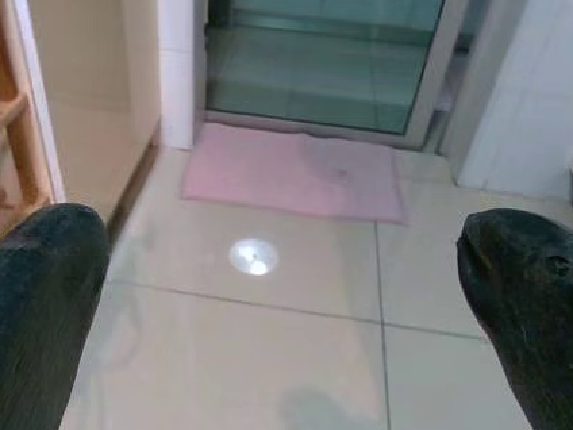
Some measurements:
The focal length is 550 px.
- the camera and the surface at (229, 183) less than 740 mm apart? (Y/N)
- N
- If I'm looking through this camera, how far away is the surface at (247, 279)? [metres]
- 1.056 m
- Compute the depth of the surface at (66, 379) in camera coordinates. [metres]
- 0.078 m
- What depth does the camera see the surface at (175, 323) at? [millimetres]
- 967 mm
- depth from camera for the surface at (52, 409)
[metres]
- 0.073 m
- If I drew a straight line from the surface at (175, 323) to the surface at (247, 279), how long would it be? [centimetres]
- 16.9 cm
